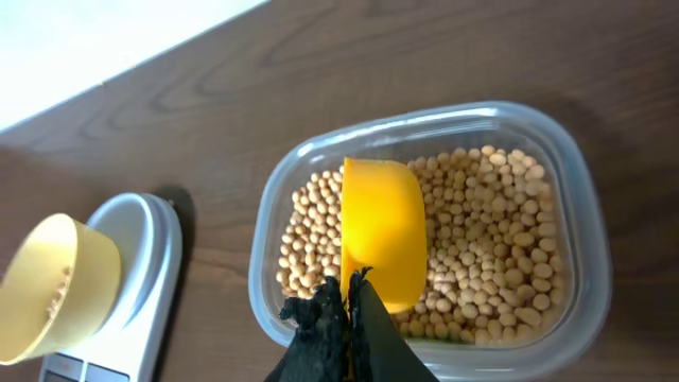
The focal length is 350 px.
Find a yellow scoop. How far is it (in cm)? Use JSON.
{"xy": [383, 233], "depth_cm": 12.2}
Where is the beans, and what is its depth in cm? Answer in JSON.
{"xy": [488, 239], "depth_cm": 16.9}
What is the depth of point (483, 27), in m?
0.267
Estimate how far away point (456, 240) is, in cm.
18.0
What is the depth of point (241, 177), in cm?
33.5
